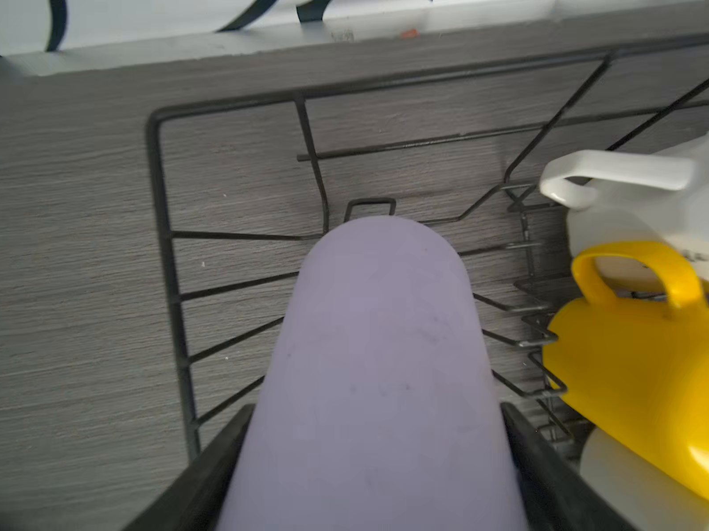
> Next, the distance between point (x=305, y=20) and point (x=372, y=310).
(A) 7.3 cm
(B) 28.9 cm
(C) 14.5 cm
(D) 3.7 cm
(B)
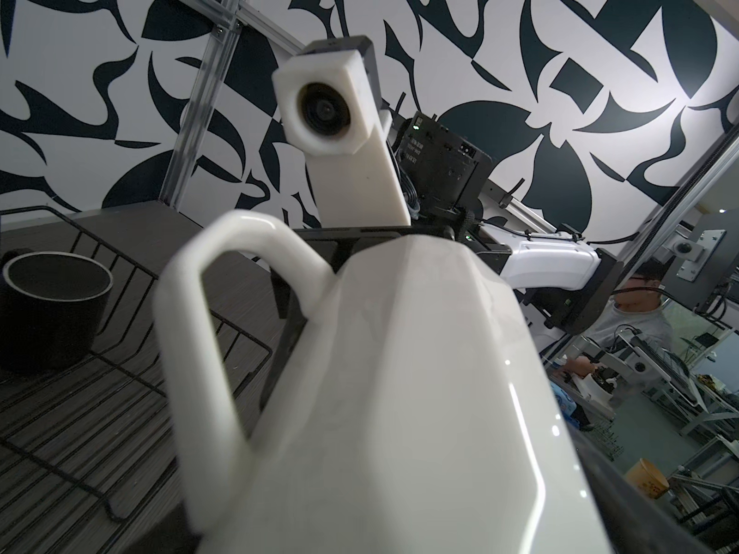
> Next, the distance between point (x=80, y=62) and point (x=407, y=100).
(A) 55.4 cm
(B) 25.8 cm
(A)
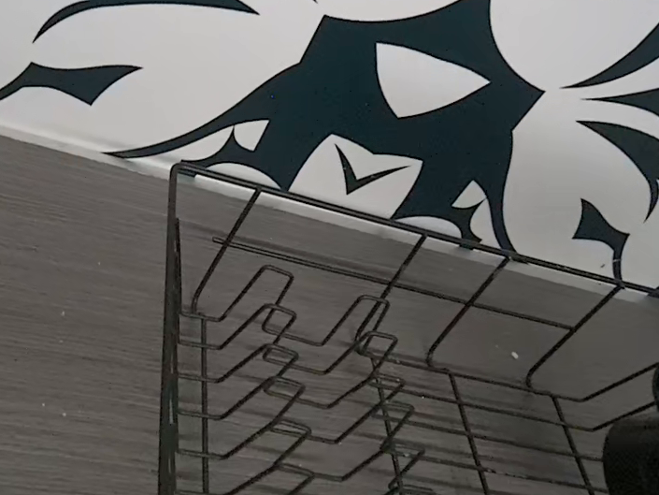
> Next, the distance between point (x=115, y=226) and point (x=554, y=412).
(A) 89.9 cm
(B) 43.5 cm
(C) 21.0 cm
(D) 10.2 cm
(B)
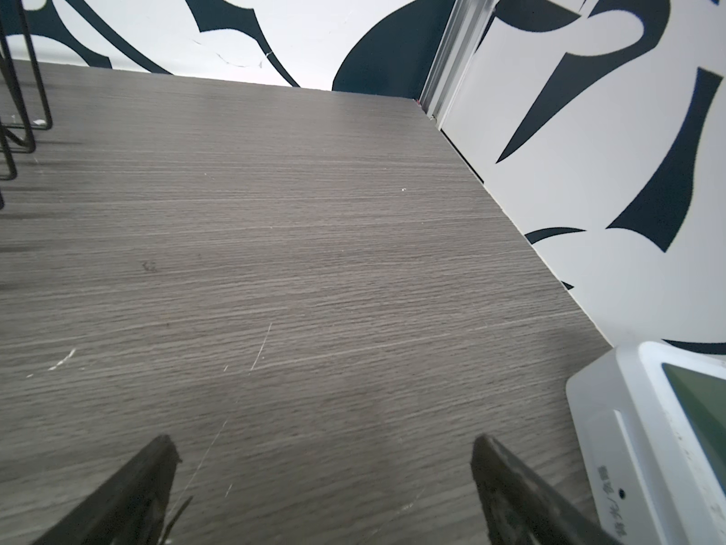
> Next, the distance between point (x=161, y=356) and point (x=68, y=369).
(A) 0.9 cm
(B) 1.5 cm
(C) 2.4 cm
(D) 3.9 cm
(D)
